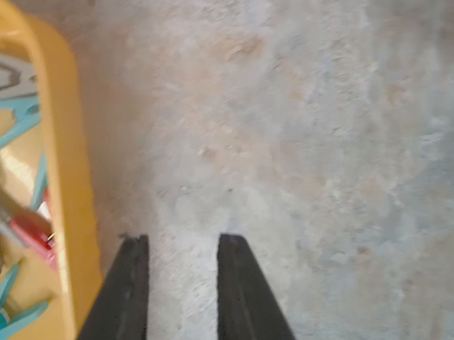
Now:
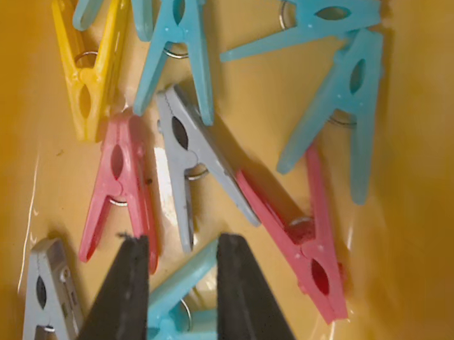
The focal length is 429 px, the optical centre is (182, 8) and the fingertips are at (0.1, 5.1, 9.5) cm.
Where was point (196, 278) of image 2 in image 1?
[4, 291]
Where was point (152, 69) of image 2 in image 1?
out of view
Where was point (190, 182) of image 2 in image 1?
out of view
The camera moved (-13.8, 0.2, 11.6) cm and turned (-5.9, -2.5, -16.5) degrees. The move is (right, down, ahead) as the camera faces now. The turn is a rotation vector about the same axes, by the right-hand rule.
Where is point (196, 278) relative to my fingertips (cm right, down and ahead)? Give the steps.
Match in image 1: (4, 291)
Lens distortion: small
With the camera's turn undone = (4, 291) rotated by (5.9, 2.5, 16.5) degrees = (-27, 174)
Disparity in x = -27 - 196 = -223 px
Pixels from centre = -27 - 182 = -209 px
Depth = (focal length * move right - pixels from centre * move ahead) / disparity = (429 * (-13.8) - (-209) * 11.6) / (-223) = (-5920.2 - (-2424.4)) / (-223) = -3495.8 / (-223) = 15.7 cm
Right of the camera ≈ 0.5 cm
Down from the camera ≈ 9.2 cm
From the fingertips = (right, down, depth) - fingertips = (0.5, 9.2, 15.7) - (0.1, 5.1, 9.5) = (0.4, 4.1, 6.2) cm
Would the fingertips close on that exact spot? no
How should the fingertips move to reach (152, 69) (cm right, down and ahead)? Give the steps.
Match in image 1: out of view, so can't triangulate
Estimated depth ≈ 16.1 cm
Right of the camera ≈ -1.1 cm
Down from the camera ≈ 2.1 cm
From the fingertips = (right, down, depth) - fingertips = (-1.1, 2.1, 16.1) - (0.1, 5.1, 9.5) = (-1.2, -3.0, 6.6) cm
Would the fingertips close on that exact spot? no
